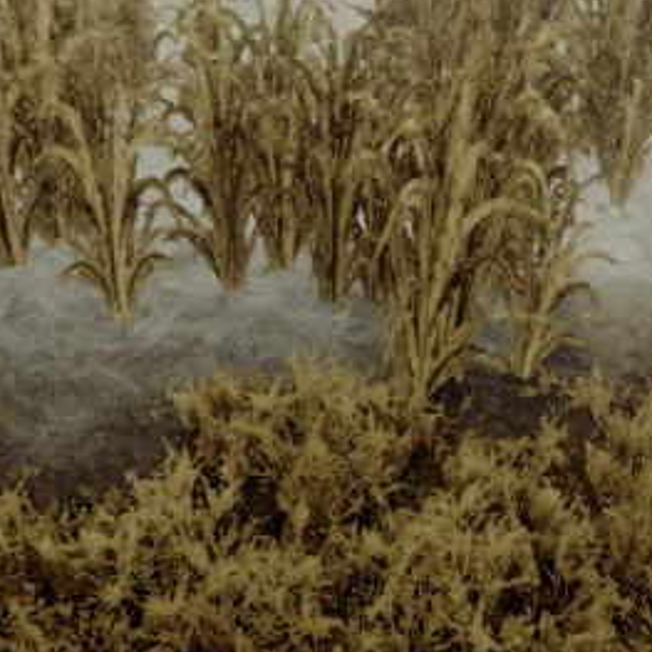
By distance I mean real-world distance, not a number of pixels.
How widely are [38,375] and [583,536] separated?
288 cm

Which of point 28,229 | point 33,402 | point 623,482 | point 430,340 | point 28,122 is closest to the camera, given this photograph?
point 623,482

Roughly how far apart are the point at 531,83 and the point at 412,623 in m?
3.98

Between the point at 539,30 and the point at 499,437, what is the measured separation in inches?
123

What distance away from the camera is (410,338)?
353cm

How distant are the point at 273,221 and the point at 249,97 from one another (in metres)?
0.85

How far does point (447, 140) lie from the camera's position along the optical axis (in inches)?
125

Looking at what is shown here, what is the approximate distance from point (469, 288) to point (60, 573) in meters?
2.22

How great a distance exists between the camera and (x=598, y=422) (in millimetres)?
4090

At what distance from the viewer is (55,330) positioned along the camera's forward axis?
4.71 m

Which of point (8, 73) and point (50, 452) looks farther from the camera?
point (8, 73)

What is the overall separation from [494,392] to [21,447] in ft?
7.76

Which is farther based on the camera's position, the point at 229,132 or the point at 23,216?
the point at 23,216

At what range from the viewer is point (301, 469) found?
10.7ft

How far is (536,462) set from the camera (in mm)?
3576

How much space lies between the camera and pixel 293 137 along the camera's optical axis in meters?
4.58

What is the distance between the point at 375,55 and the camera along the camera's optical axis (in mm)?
5058

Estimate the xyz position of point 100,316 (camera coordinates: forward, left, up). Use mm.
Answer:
(4841, 1254, 61)

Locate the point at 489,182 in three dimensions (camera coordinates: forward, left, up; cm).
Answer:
(367, -79, 68)

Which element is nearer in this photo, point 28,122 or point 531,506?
point 531,506

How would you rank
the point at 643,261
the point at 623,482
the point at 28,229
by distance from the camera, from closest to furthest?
the point at 623,482
the point at 28,229
the point at 643,261

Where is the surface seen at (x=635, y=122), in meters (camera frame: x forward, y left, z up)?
(5.55, -2.30, 1.50)

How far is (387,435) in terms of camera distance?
10.8ft
